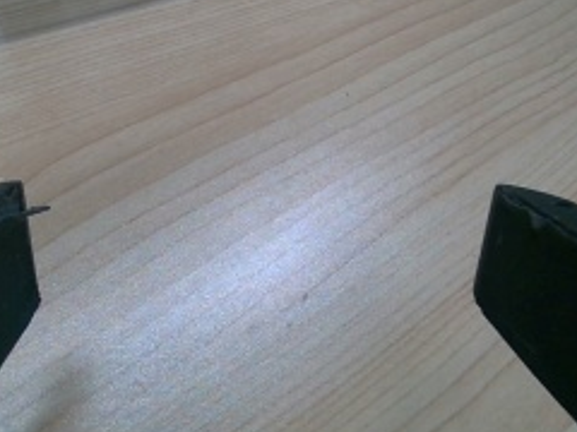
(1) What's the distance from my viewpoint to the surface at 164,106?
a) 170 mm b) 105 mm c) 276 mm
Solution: a
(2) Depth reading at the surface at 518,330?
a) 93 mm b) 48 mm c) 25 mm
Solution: a
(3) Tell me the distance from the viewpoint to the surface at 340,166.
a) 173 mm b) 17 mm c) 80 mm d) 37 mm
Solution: a
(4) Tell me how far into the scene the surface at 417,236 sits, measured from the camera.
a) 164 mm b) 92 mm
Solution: a
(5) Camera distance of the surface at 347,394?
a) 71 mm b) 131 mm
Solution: b
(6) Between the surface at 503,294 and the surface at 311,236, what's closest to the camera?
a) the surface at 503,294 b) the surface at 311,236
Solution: a
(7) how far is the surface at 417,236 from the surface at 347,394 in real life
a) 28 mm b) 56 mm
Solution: b
